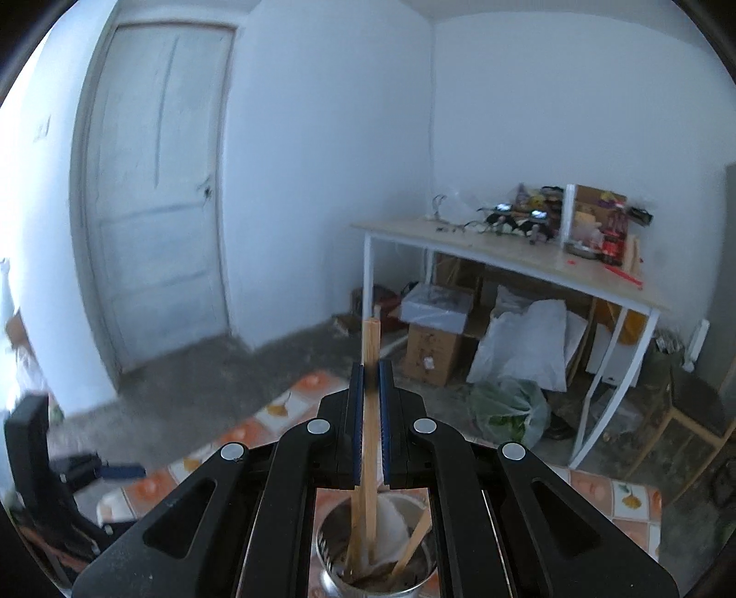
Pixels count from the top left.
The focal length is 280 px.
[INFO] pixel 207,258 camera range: 139.7 centimetres
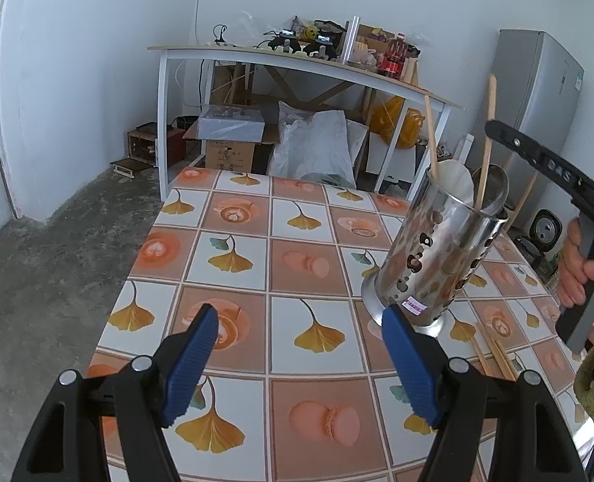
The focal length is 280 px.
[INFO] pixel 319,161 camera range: 145.0 centimetres
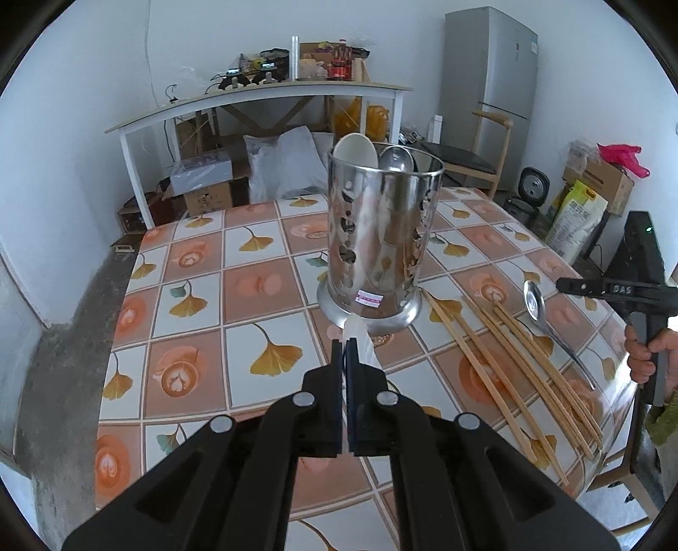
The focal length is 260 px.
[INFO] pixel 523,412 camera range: 18.4 centimetres
